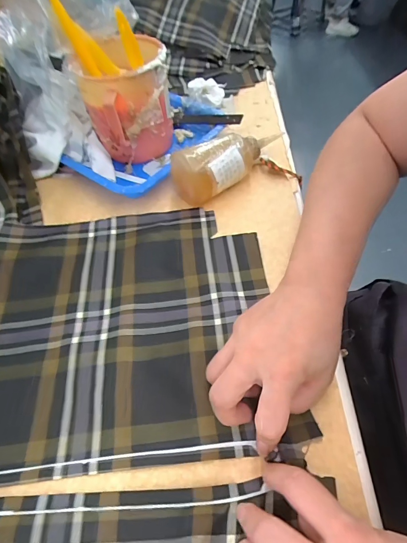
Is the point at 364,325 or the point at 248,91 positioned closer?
the point at 364,325

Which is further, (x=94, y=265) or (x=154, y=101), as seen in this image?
(x=154, y=101)

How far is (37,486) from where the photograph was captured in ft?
0.806

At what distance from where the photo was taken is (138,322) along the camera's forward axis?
12.75 inches

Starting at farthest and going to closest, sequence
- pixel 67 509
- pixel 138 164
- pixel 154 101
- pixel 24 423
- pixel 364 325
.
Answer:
pixel 138 164 > pixel 154 101 > pixel 364 325 > pixel 24 423 > pixel 67 509

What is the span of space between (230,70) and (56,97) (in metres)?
0.342

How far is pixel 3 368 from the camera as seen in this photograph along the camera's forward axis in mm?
307

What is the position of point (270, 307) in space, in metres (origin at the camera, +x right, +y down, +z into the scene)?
(0.053, 0.028, 0.256)

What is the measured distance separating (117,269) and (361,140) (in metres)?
0.276

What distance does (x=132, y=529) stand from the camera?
22.8 centimetres

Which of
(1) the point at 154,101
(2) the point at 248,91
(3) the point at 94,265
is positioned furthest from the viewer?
(2) the point at 248,91

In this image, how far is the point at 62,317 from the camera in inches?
13.17

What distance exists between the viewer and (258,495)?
0.231 m

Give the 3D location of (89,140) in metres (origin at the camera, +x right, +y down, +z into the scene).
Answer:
(-0.164, -0.188, 0.471)

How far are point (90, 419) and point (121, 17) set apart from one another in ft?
1.290

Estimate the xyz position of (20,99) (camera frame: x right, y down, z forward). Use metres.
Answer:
(-0.253, -0.237, 0.451)

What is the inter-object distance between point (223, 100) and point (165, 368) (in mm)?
473

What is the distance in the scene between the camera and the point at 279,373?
0.224 metres

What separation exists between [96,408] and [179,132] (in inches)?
15.79

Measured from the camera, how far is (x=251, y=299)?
1.080ft

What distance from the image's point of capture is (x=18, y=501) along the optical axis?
9.45 inches

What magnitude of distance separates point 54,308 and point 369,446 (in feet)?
1.042

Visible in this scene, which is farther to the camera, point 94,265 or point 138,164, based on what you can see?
point 138,164
